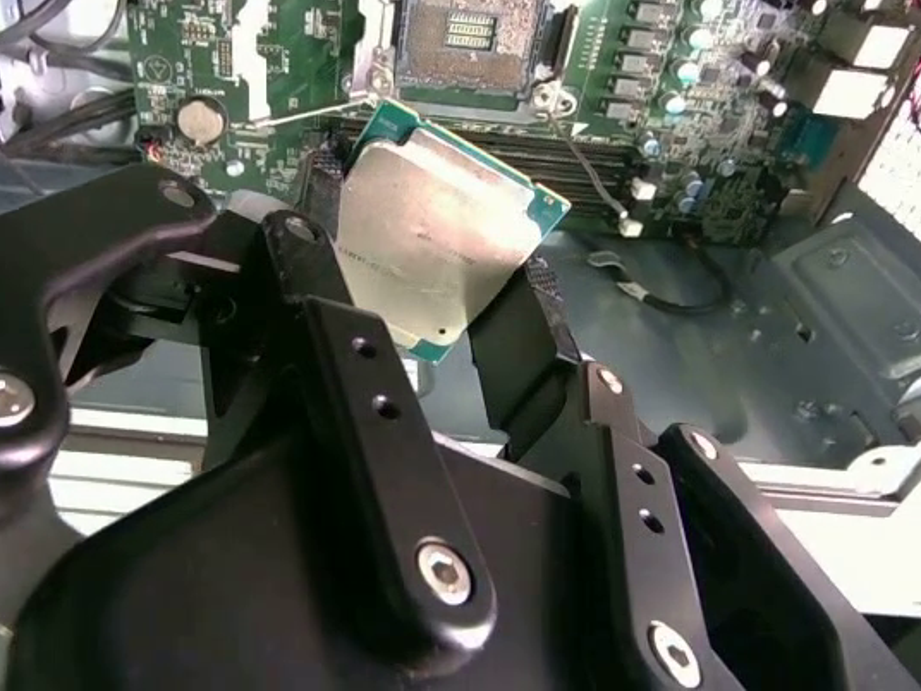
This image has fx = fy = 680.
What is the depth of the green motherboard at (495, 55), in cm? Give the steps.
Real size ~ 30.2 cm
Endpoints: (134, 55), (897, 55)
Size in the image = 897 - 134 = 763 px
Distance = focal length * real size / size in the image = 680 * 30.2 / 763 = 26.9 cm
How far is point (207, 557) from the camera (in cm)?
6.2
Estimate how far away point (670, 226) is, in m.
0.333
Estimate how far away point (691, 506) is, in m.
0.105
